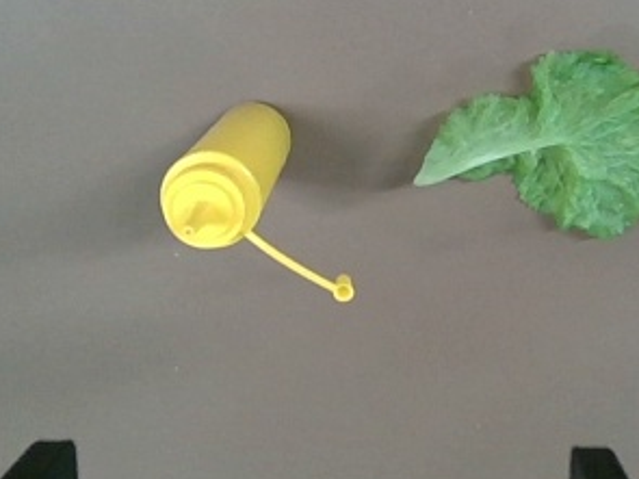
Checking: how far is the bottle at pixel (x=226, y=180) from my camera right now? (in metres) 0.386
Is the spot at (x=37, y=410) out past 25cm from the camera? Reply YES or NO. YES
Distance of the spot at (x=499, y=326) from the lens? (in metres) 0.564
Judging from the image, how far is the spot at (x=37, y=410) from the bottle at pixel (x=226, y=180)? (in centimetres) 30.5
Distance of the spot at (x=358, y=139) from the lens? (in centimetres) 52.5
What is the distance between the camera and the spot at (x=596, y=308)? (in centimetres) 55.5
